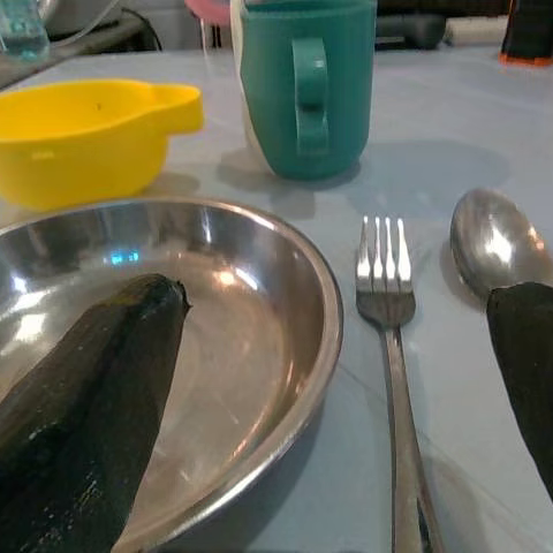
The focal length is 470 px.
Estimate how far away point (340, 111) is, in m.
0.240
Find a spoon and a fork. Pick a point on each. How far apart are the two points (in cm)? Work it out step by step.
Spoon: at (490, 245), depth ≈ 19.3 cm
Fork: at (388, 302), depth ≈ 18.0 cm
Difference across the image ≈ 5.0 cm
Depth difference = 19.3 - 18.0 = 1.3 cm
Total distance = sqrt(difference across the image^2 + depth difference^2) = sqrt(5.0^2 + 1.3^2) = 5.2 cm
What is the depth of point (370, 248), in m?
0.211
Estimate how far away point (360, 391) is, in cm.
14.9
